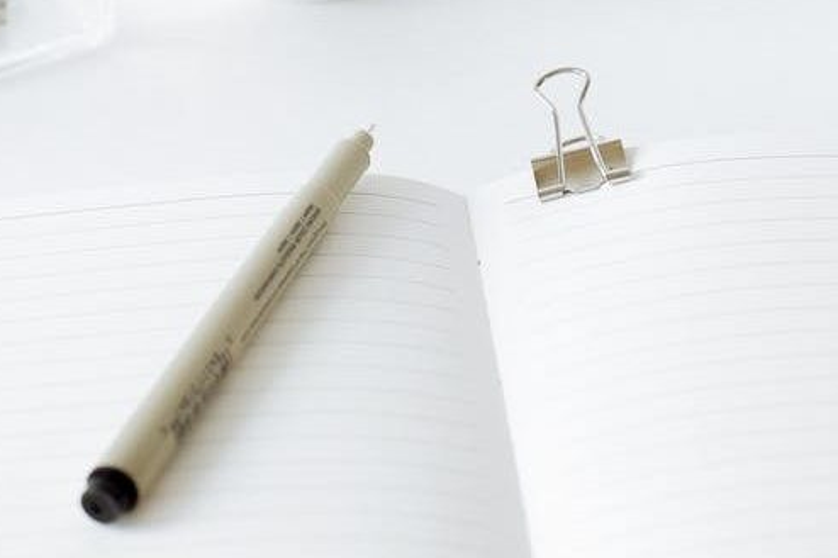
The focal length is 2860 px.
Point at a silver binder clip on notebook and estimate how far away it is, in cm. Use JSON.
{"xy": [579, 150], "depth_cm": 61.2}
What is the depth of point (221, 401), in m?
0.566
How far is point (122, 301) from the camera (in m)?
0.585
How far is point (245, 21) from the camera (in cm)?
71.3
